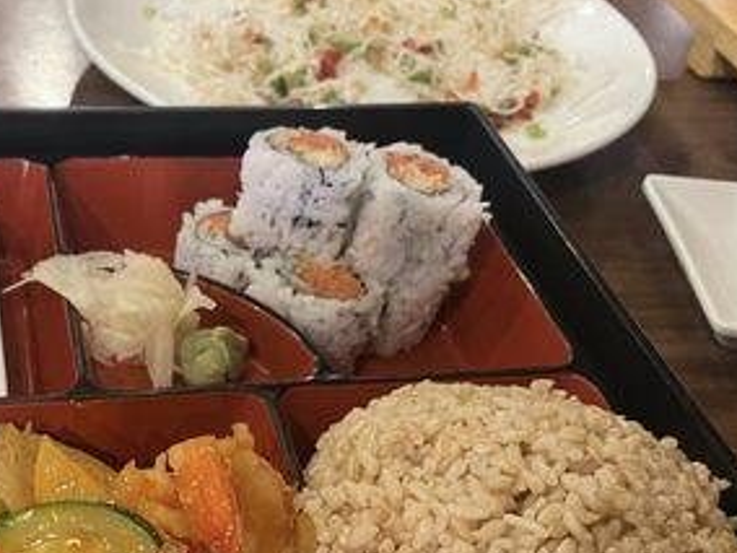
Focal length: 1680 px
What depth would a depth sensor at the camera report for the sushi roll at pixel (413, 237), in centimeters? about 49.6 centimeters
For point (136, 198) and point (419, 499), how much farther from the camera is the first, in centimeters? about 13.2 centimeters
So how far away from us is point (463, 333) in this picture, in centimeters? about 52.3 centimeters
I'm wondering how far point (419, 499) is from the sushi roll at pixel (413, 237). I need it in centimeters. about 12.6 centimeters
